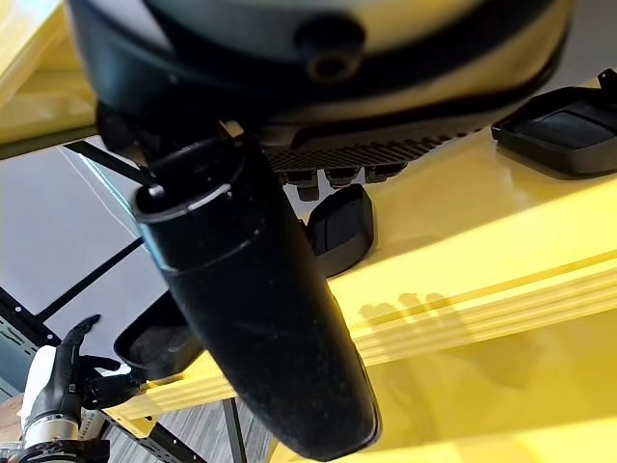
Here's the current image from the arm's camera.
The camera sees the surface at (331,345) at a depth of 6.5 cm.
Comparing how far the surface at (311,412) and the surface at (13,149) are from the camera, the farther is the surface at (13,149).
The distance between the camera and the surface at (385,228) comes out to 41.8 cm.
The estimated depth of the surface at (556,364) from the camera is 45.2 cm.
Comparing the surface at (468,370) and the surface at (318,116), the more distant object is the surface at (468,370).
